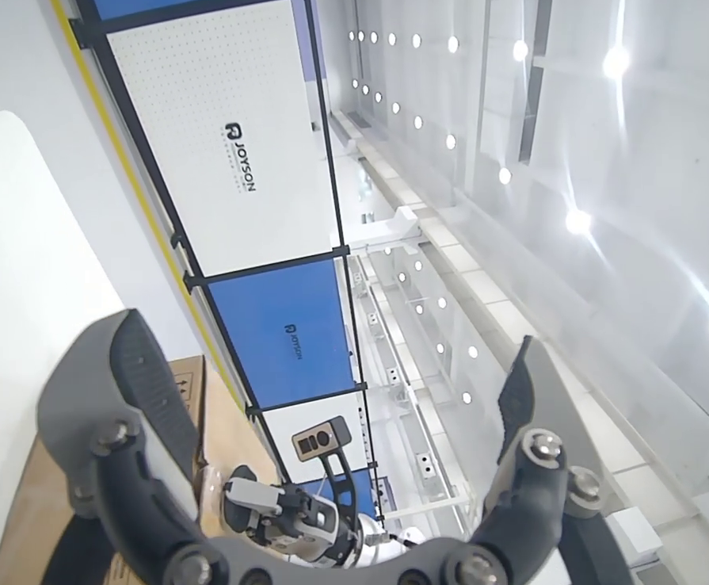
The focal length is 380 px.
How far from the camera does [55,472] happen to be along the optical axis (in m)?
0.307

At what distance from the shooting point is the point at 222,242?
2534 millimetres

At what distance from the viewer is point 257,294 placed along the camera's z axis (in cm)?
281.7

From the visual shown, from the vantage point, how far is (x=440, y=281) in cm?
879.7

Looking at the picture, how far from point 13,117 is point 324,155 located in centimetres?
206.8

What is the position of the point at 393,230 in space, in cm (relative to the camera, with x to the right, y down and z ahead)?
(85.8, -135.8, 849.9)

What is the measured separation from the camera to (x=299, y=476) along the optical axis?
4.265m

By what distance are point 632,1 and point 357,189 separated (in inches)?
220.40

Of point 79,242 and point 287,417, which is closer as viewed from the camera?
point 79,242

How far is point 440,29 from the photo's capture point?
766.1cm

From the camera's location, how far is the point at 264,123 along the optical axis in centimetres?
218.4

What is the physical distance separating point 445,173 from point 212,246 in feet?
24.436

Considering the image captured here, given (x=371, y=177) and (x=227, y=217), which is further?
(x=371, y=177)

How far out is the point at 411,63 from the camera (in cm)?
860.6

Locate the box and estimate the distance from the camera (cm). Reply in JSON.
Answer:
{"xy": [10, 561], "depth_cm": 24.7}

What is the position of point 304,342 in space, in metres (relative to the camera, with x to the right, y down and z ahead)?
(-0.411, 0.414, 3.148)

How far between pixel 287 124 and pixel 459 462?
7.245 meters
